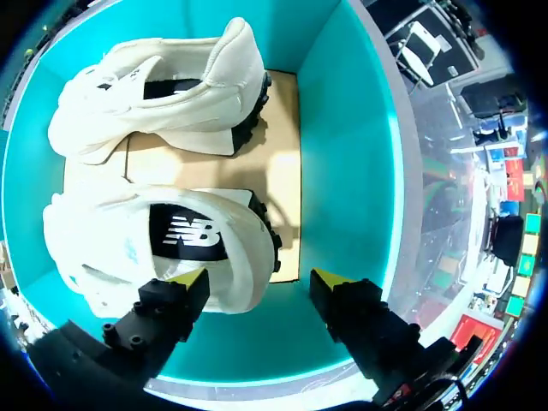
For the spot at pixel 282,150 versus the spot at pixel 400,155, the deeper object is the spot at pixel 282,150.
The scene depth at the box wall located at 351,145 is 0.111 metres.
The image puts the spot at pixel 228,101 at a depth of 0.106 metres.
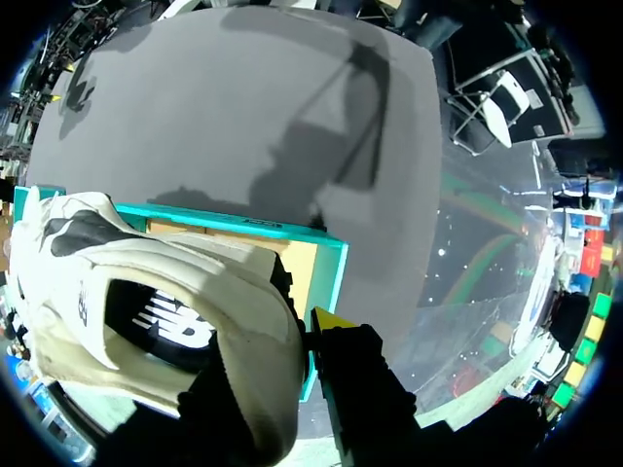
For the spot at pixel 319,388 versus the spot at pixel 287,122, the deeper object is the spot at pixel 319,388.
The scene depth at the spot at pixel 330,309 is 0.258 metres.
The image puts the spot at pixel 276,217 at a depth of 0.374 metres.
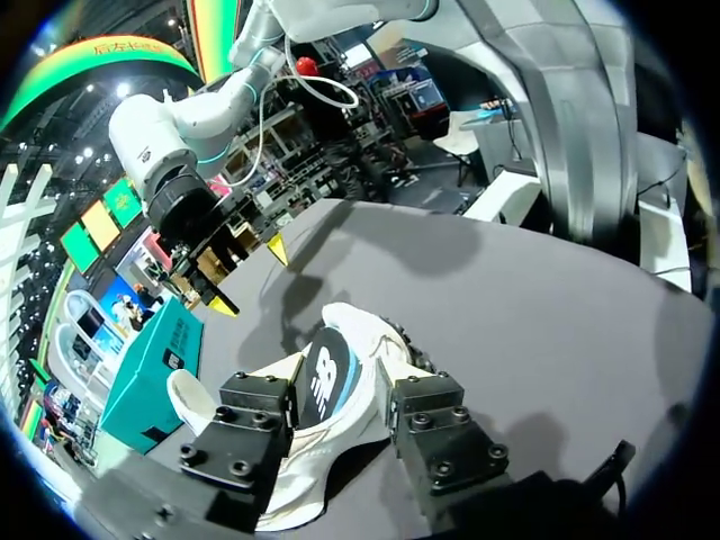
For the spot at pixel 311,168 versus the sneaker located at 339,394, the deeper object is the spot at pixel 311,168.
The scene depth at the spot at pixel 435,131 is 3.449 metres.
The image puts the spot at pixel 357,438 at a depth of 0.136 metres.
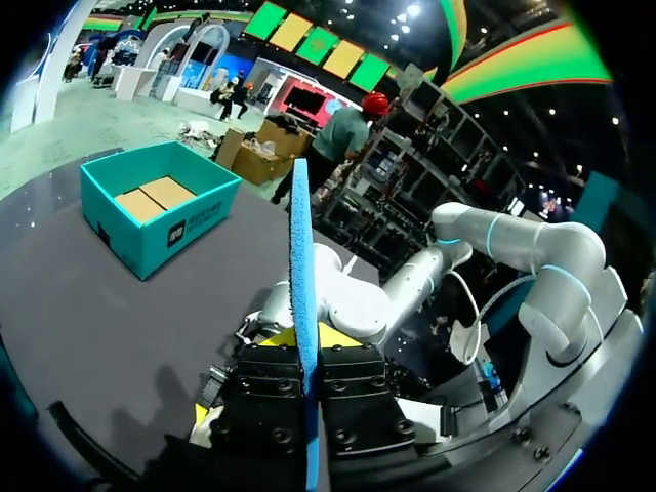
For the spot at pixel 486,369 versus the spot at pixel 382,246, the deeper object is the spot at pixel 382,246.
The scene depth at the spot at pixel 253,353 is 0.083 metres.
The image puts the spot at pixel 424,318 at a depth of 2.409 metres.
